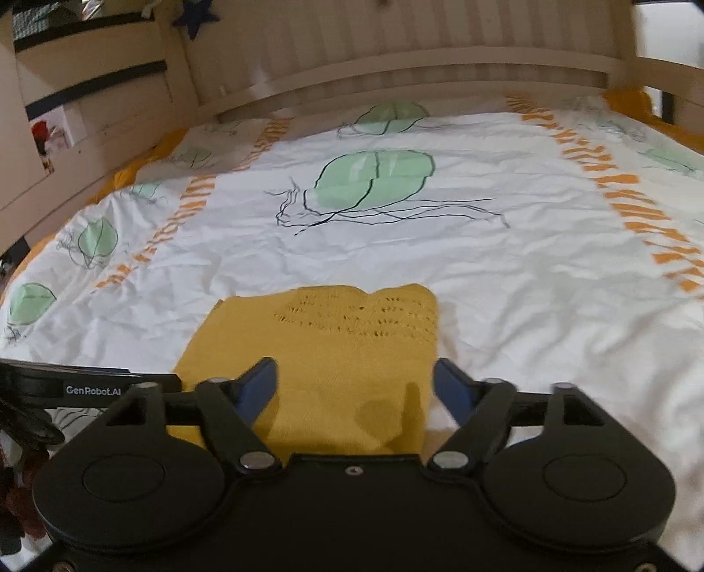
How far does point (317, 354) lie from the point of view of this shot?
0.215 meters
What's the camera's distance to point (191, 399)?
0.081 meters
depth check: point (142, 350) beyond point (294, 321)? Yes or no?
Yes
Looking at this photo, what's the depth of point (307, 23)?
0.967 meters
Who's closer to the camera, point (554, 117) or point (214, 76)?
Point (554, 117)
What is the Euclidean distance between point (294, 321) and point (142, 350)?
0.194 meters
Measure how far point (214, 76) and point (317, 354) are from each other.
1.496 meters
